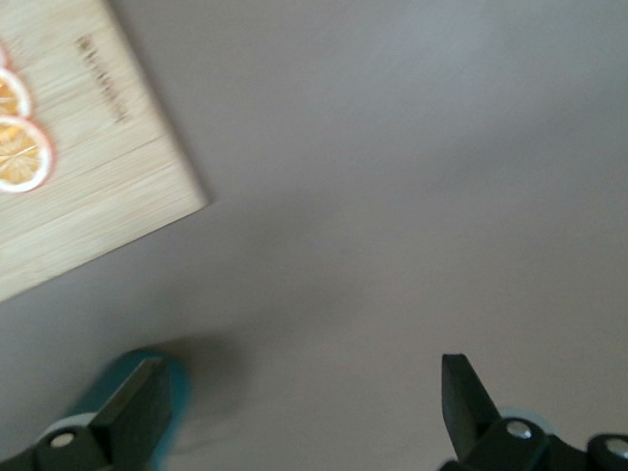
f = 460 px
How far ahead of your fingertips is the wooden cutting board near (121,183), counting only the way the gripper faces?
20.1 cm
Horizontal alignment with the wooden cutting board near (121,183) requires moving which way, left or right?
Left
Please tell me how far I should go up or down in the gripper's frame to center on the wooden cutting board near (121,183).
Up 4.7 cm
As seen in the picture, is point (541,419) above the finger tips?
No
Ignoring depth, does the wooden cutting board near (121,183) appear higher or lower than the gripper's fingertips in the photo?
Higher
